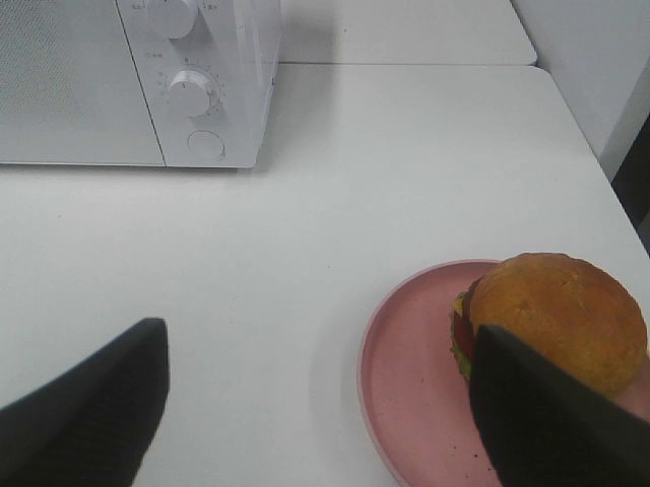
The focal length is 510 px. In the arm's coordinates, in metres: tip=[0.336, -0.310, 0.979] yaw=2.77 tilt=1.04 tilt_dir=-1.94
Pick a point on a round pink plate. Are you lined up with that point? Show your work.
Round pink plate: at (374, 375)
Spot straight below the gripper: below the image
Gap right in the image ≈ 0.041 m
Gap up in the image ≈ 0.095 m
Image right, in the arm's axes = (cos(yaw), sin(yaw)) = (cos(2.77), sin(2.77)) = (-0.932, 0.363)
Image up, in the arm's axes = (-sin(yaw), cos(yaw)) = (-0.363, -0.932)
Move = gap right × image right + gap up × image up = 0.041 × (-0.932, 0.363) + 0.095 × (-0.363, -0.932) = (-0.073, -0.074) m
New position = tip + move = (0.336, -0.310) + (-0.073, -0.074) = (0.263, -0.384) m
Distance to move = √((-0.073)² + (-0.074)²) = 0.104 m
Lined up (within 0.02 m)? 0.104 ≥ 0.02, so no
